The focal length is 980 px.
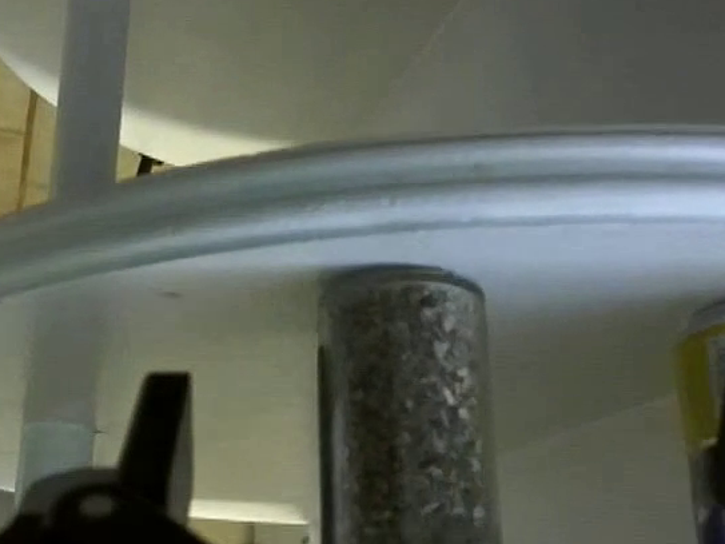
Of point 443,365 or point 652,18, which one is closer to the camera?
point 443,365

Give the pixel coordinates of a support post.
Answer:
(88, 74)

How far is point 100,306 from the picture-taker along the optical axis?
0.865ft

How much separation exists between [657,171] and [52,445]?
264mm

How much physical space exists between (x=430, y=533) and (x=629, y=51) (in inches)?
9.69

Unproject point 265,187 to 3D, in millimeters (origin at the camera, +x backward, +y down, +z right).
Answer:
(-229, -20, -23)

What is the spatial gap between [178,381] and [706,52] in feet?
0.896

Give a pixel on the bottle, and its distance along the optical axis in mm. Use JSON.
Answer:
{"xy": [410, 436], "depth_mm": 229}

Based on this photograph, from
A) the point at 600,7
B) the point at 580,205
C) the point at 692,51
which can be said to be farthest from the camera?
the point at 600,7

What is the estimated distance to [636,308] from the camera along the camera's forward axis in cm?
27.5

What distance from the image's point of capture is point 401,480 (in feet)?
0.740

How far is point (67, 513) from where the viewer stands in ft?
0.359

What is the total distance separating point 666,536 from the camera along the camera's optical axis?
35.4 centimetres

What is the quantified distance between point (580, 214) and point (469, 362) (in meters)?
0.046

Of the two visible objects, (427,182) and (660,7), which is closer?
(427,182)

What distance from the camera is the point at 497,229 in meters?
0.224

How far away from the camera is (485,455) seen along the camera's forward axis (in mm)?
238

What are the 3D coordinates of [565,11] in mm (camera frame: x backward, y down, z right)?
(-449, -115, 89)

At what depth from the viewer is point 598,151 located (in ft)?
0.732
